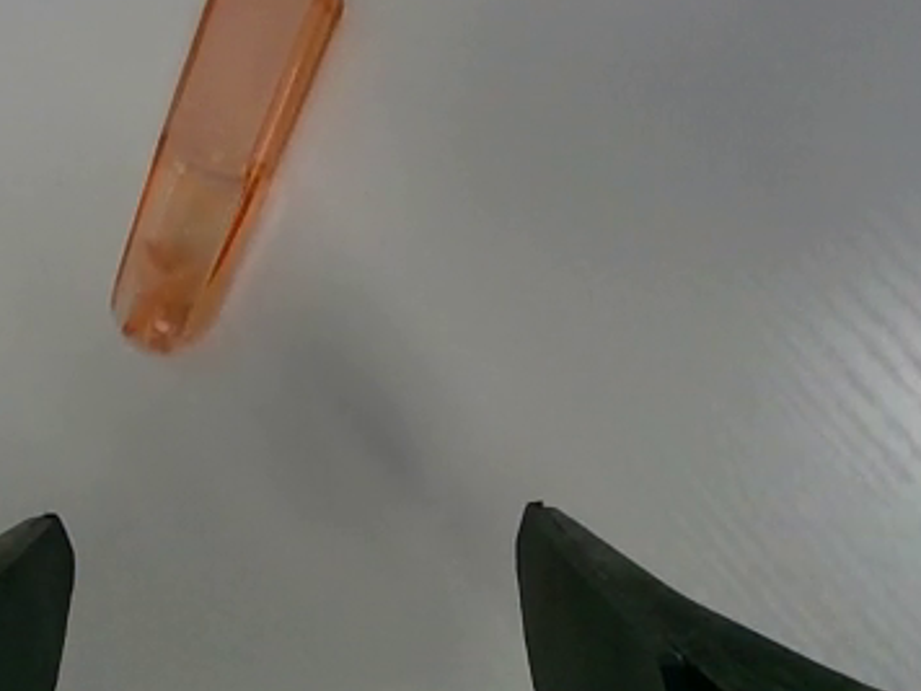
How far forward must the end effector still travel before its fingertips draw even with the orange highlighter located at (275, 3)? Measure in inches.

Approximately 4.2 in

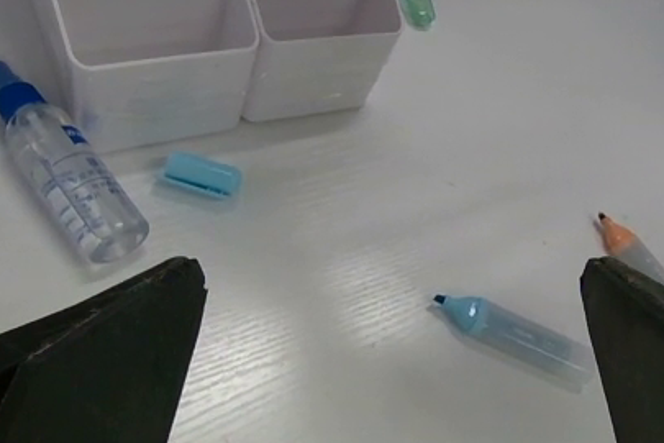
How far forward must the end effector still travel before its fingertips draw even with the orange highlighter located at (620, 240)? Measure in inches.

Approximately 6.8 in

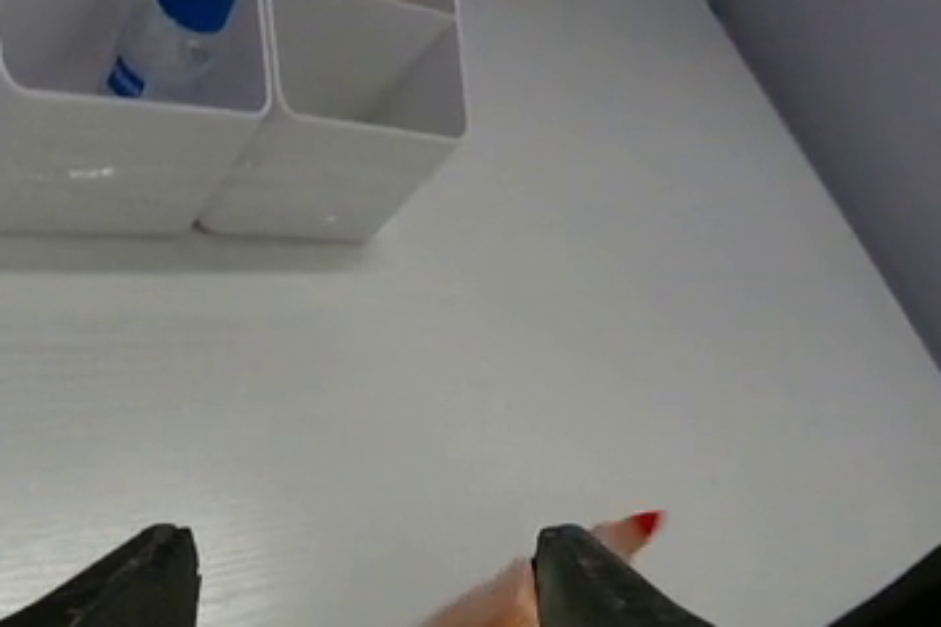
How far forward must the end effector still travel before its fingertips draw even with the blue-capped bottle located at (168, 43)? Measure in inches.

Approximately 8.4 in

